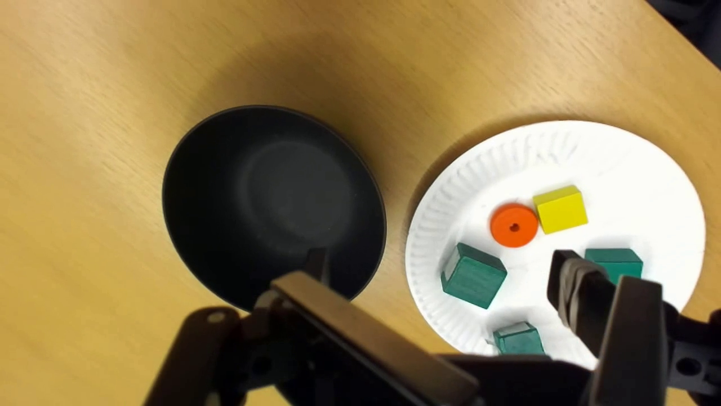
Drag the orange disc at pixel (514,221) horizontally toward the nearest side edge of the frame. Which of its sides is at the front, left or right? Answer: Right
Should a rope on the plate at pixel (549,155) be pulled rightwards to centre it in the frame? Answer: No
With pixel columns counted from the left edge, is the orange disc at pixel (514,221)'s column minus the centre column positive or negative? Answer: Positive
